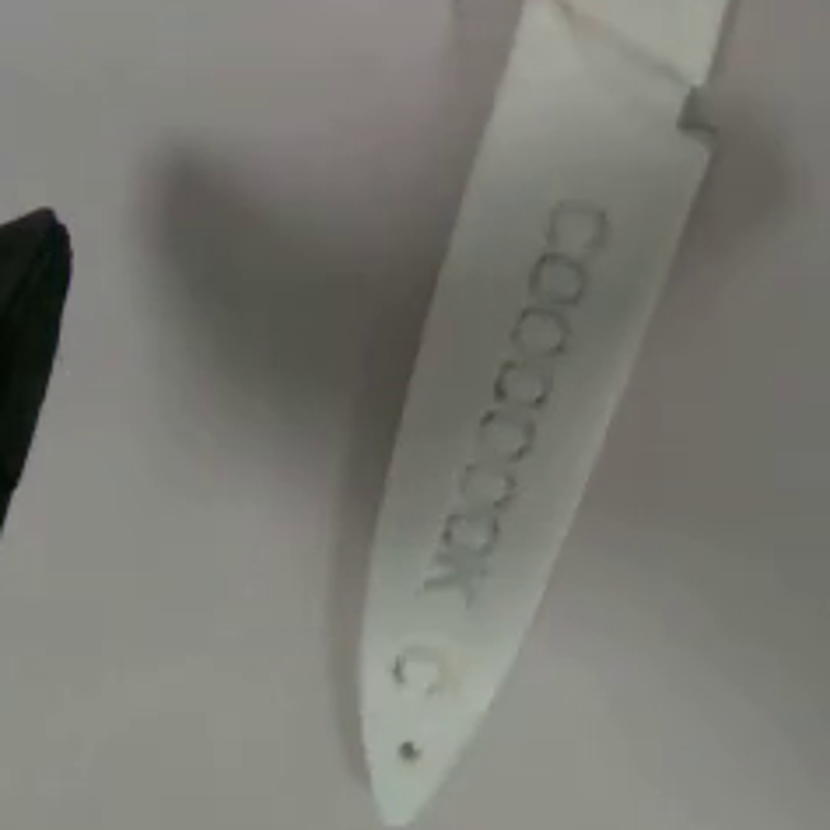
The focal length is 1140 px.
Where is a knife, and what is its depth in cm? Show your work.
Position in the image: (597, 141)
Edge pixels: (466, 185), (673, 251)
Span in the image = √((673 − 466)² + (251 − 185)²) = 217 px
Actual span ≈ 2.9 cm
Distance from the camera = focal length × actual span / span in the image = 1140 × 2.9 / 217 = 15.2 cm
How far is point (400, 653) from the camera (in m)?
0.165
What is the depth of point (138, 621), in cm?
17.5
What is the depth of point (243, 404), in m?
0.169
